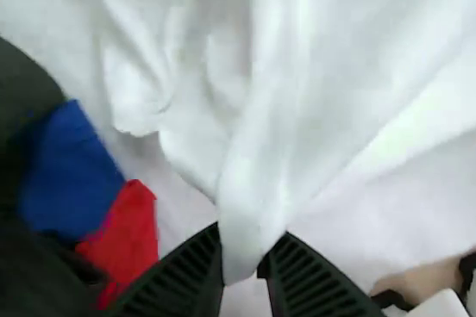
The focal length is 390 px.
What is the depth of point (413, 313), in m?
0.20
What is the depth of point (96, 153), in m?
0.18
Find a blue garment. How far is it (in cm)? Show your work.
Location: (73, 181)
Edges: (30, 128), (93, 231)
Apparent size = √((93 − 30)² + (231 − 128)²) = 121 px
True size ≈ 5.2 cm
Depth = focal length × true size ÷ apparent size = 390 × 5.2 ÷ 121 = 16.8 cm
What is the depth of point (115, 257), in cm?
17.1
